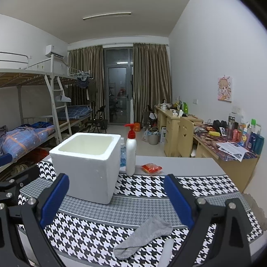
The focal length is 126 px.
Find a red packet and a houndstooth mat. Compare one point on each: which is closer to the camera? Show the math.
Red packet: pixel (151, 168), depth ≈ 46.9 cm
Houndstooth mat: pixel (146, 189), depth ≈ 39.5 cm
Depths: 39.5 < 46.9
Closer to the camera: houndstooth mat
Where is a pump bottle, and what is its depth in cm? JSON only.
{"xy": [130, 152], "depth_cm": 43.9}
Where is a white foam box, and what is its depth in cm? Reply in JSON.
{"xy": [86, 164], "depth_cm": 29.2}
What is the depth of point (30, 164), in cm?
158.8
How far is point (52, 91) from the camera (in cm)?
168.4
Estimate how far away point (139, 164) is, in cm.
55.0
